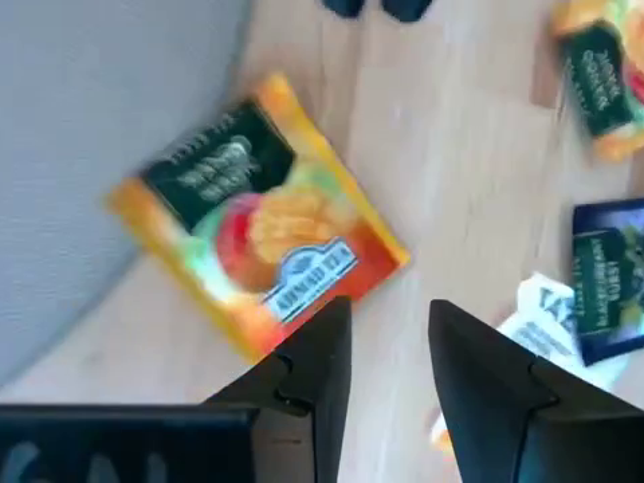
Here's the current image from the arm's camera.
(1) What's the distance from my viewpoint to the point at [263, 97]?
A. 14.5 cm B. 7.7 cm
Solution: A.
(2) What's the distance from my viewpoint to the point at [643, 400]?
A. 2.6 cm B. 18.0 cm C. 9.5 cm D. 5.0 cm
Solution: B.
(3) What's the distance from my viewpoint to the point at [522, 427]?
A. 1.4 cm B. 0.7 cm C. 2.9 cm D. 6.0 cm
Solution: D.
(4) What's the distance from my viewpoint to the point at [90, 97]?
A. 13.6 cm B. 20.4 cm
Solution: A.
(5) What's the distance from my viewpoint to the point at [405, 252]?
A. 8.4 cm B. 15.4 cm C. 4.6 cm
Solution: B.
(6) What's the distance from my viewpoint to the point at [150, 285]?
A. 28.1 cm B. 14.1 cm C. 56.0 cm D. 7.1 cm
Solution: B.
